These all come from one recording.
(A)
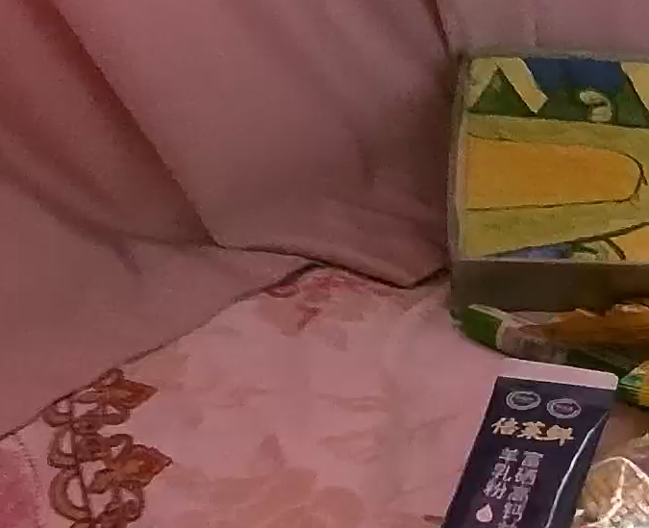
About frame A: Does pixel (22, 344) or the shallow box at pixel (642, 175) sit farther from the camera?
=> the shallow box at pixel (642, 175)
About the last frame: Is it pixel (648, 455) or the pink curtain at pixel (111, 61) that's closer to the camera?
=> pixel (648, 455)
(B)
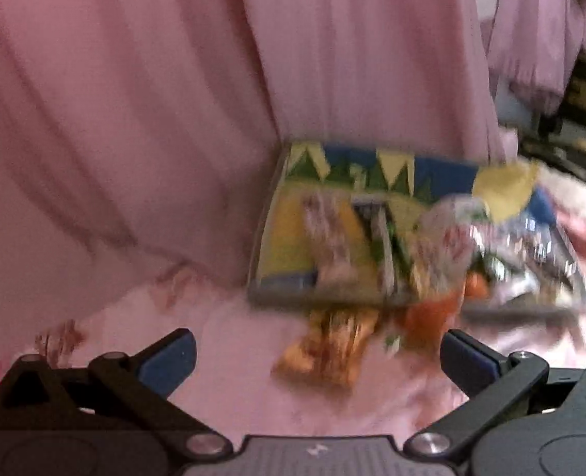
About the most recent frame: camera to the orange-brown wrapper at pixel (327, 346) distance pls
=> approximately 11.8in
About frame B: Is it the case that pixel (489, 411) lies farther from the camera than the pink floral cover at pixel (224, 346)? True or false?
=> false
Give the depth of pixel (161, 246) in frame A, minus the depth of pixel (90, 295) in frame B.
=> 3.5in
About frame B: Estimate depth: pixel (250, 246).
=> approximately 16.9in
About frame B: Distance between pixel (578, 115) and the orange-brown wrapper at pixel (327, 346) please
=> approximately 33.7in
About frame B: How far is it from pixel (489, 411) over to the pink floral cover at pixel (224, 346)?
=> approximately 10.4in
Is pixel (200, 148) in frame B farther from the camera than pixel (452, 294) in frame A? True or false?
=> true
